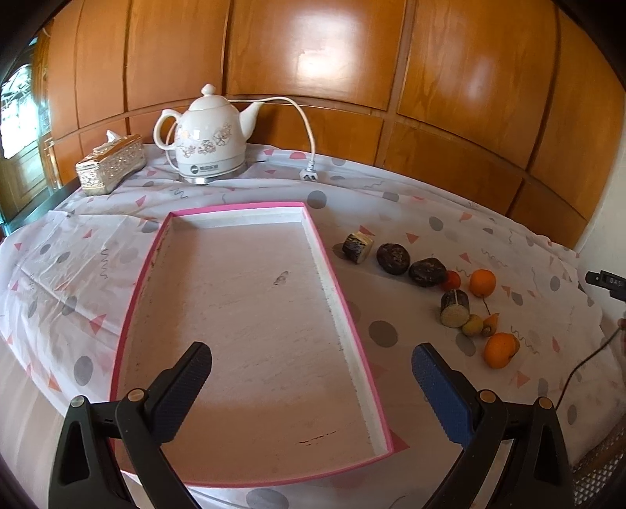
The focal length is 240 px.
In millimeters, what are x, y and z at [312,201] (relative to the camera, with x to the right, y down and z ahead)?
(2, -113, 369)

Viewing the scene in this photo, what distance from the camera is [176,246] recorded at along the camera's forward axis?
0.27 meters

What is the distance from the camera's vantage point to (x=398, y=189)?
0.45 metres

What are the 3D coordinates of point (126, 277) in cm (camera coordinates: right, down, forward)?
(-22.4, 0.5, 22.8)

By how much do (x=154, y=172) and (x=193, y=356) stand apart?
1.827 feet

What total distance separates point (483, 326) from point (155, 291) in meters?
0.37

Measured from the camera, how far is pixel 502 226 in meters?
0.47

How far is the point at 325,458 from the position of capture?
130 mm

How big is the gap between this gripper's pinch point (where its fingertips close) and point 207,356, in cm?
5.7

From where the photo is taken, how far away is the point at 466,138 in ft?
1.29

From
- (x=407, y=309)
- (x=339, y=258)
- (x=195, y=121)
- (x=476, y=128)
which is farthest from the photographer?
(x=476, y=128)

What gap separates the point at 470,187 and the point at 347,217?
370mm

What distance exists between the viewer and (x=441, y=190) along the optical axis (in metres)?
0.48

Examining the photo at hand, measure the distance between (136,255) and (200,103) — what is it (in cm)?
31.0

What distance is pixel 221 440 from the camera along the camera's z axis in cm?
13.1

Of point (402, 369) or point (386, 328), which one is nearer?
point (402, 369)

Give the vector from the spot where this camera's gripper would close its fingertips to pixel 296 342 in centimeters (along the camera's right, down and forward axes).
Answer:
(-1.2, 2.4, 7.0)

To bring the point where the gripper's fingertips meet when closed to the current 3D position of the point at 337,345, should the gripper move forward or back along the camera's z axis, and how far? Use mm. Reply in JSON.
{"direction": "forward", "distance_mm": 70}

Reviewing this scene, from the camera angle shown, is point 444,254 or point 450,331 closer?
point 450,331

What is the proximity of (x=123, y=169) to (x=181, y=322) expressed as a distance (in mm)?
502

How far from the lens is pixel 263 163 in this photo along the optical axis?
1.628 feet

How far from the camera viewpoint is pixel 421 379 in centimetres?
9.3

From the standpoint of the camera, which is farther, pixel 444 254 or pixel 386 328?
pixel 444 254

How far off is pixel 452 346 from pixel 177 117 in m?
0.59

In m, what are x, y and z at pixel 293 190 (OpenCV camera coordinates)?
(-0.027, -0.131, 0.364)

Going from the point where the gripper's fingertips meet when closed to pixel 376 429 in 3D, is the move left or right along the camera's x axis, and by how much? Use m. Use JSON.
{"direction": "right", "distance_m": 0.045}

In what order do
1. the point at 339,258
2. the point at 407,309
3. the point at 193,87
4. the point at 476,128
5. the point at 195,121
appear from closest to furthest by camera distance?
1. the point at 407,309
2. the point at 339,258
3. the point at 195,121
4. the point at 476,128
5. the point at 193,87
